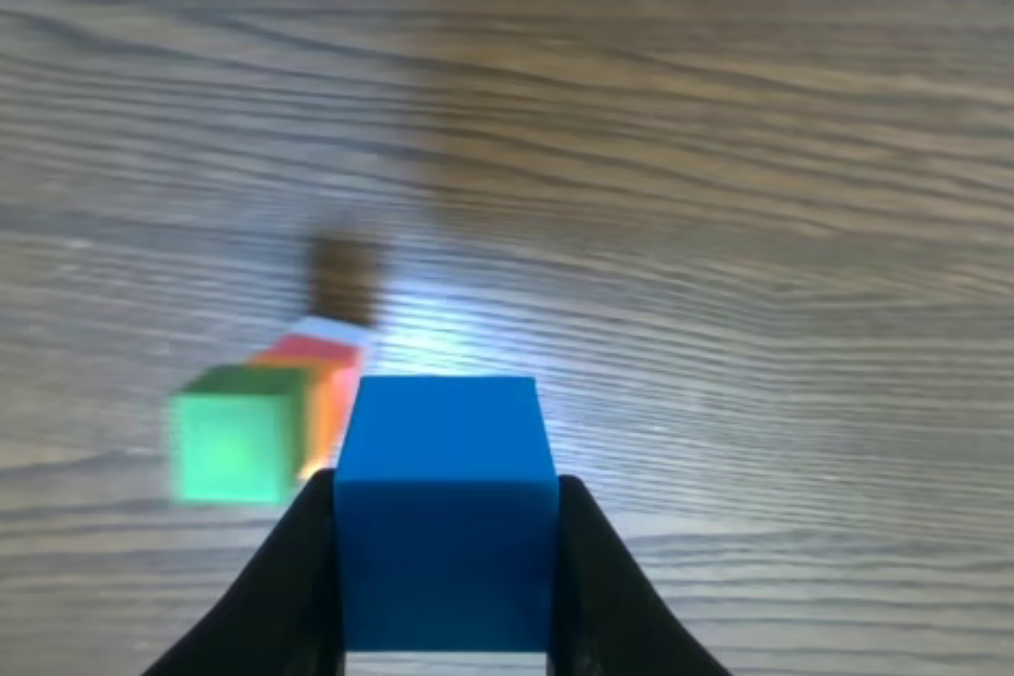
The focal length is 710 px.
Question: What would you say the width of the green cube @ x=241, y=406 is?
Answer: approximately 0.031 m

